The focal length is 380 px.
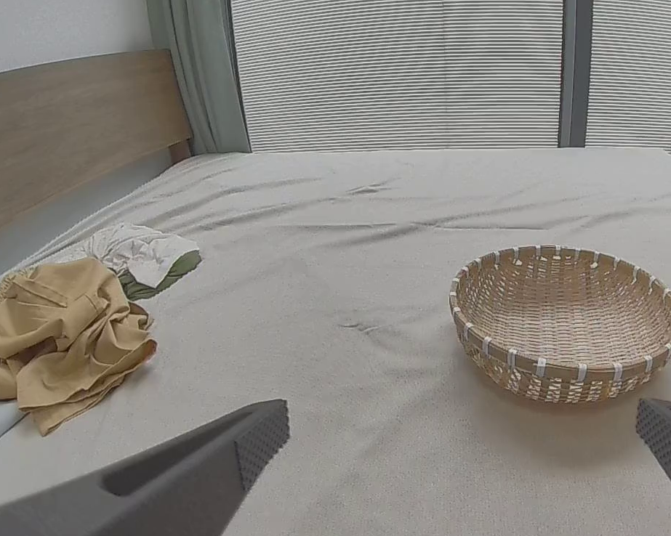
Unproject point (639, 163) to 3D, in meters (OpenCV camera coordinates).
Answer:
(0.940, -0.316, 0.893)

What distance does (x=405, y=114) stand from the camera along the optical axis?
55.45 inches

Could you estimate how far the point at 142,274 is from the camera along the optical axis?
74.9cm

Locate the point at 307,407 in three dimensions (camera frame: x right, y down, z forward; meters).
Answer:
(-0.037, 0.158, 0.438)

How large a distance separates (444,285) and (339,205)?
0.426 meters

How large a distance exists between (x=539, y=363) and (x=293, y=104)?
1.507 metres

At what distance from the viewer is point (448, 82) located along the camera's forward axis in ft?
4.243

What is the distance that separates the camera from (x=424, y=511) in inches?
11.77

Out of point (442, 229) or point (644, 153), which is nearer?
point (442, 229)

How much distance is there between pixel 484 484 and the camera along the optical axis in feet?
0.984

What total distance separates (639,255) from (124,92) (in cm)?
165.8

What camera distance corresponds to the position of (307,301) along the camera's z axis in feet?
2.023

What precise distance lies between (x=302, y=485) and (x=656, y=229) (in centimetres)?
76.1

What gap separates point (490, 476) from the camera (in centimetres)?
30.4

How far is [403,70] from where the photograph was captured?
132.9 centimetres

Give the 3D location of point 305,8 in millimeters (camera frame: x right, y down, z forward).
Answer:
(-178, -1010, 1330)

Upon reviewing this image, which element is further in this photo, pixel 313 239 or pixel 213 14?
pixel 213 14

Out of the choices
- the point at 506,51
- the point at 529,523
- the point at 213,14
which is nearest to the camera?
the point at 529,523

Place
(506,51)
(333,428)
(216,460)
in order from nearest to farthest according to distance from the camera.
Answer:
(216,460)
(333,428)
(506,51)

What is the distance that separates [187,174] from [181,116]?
0.364m

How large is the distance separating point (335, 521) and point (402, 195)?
76.1cm

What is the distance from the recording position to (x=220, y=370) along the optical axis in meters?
0.521

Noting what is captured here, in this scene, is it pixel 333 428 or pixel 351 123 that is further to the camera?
pixel 351 123
